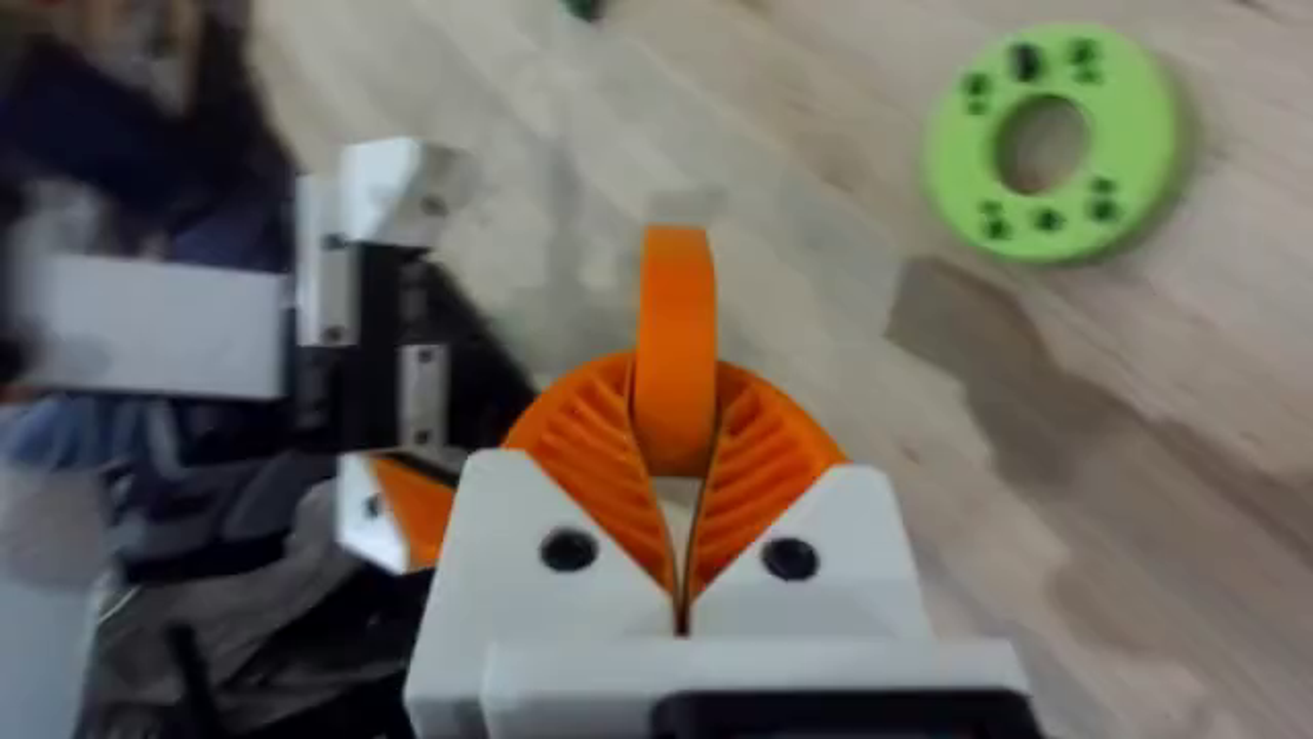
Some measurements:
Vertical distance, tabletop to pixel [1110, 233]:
0.7 inches
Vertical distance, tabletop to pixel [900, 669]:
10.0 inches
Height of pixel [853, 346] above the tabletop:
0.0 inches
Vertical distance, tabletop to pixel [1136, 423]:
0.0 inches
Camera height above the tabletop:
13.1 inches
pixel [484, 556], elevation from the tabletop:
10.7 inches
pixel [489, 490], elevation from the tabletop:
10.5 inches
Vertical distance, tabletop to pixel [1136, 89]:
0.8 inches
